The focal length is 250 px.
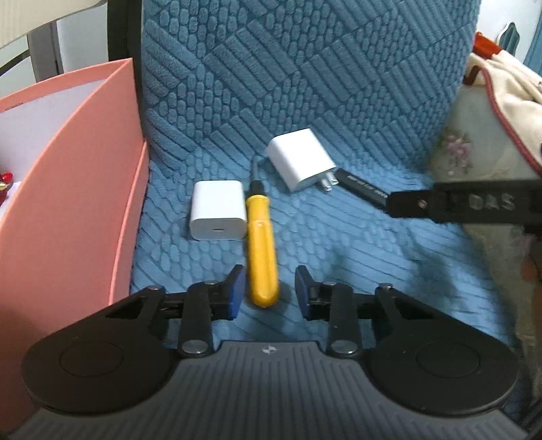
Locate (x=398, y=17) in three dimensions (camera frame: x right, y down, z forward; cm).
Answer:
(12.4, -18.9, 16.7)

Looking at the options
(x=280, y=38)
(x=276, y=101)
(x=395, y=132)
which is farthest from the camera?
(x=395, y=132)

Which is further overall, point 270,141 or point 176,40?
point 270,141

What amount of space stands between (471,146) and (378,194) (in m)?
0.15

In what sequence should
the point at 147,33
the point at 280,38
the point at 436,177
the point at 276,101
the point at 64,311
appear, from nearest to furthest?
the point at 64,311 < the point at 147,33 < the point at 280,38 < the point at 276,101 < the point at 436,177

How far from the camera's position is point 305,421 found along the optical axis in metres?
0.04

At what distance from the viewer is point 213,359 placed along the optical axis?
56mm

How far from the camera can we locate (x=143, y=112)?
0.20 m

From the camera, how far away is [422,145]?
0.28m

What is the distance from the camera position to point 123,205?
161 mm

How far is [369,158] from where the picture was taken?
0.923 feet

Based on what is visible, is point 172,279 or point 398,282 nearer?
point 172,279

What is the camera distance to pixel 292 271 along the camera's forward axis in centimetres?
18.9

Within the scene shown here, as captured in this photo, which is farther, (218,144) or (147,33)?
(218,144)

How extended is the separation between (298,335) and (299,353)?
0.361ft

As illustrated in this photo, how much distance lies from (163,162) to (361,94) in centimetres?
20.8

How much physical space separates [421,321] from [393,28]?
0.25m

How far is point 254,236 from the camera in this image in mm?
186

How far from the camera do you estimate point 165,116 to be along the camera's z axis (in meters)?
0.20

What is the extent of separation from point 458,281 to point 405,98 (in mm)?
201

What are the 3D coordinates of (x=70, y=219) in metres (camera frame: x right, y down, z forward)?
(-0.091, 0.002, 0.091)

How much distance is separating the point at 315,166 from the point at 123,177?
0.17 m

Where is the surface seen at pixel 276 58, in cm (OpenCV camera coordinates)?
(0.7, -13.5, 19.3)
